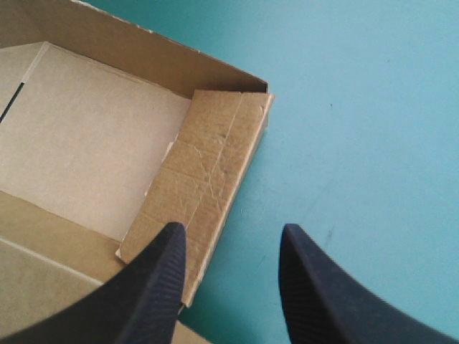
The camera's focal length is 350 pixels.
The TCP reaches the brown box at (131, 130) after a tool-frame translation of 10.9 cm to the left, 4.0 cm down and 27.1 cm forward.
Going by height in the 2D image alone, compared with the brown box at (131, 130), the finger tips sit lower.
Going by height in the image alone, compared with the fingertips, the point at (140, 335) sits lower.
